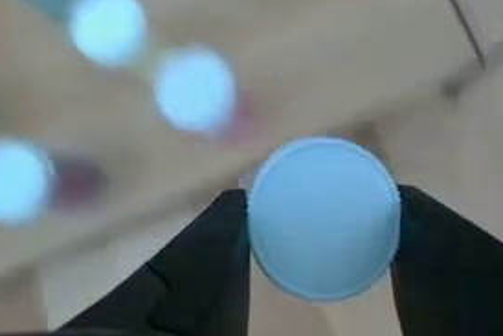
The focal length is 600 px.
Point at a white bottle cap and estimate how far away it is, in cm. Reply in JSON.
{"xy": [325, 215], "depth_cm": 9.8}
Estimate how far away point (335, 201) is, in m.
0.10
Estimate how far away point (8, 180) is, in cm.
19.8
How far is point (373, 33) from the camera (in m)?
0.25
